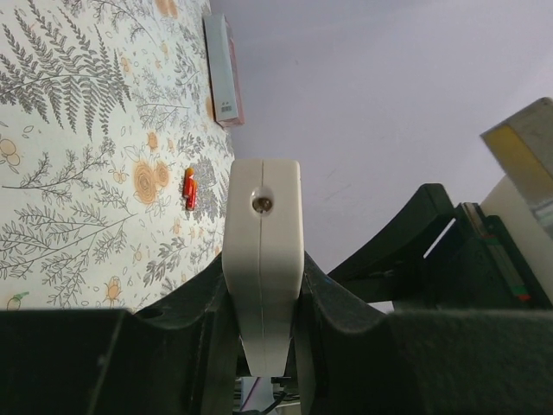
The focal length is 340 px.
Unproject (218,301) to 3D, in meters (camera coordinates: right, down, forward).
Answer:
(-0.013, 0.023, 0.086)

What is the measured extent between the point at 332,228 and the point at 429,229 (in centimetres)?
58.9

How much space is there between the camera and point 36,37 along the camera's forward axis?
0.766ft

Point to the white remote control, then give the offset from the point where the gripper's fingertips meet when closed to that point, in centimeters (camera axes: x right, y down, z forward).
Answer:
(262,224), offset (-0.1, -1.5, -6.4)

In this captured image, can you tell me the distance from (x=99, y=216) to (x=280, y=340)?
0.21 metres

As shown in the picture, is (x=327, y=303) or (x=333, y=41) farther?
(x=333, y=41)

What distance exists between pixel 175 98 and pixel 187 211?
151 millimetres

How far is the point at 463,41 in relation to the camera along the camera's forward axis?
65.2cm

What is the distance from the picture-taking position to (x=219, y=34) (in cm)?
60.1

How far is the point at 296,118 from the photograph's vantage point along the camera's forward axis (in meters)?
0.72

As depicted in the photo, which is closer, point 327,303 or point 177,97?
point 327,303

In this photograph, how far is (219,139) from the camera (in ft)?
2.05

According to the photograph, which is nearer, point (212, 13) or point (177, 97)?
point (177, 97)

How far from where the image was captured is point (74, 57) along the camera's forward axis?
0.27 metres

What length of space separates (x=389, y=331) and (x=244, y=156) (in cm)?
73.0

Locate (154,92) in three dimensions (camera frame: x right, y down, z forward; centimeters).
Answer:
(-13.5, -13.9, 39.5)

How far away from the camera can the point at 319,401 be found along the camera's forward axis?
7.0cm

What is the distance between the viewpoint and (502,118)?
66.2 centimetres
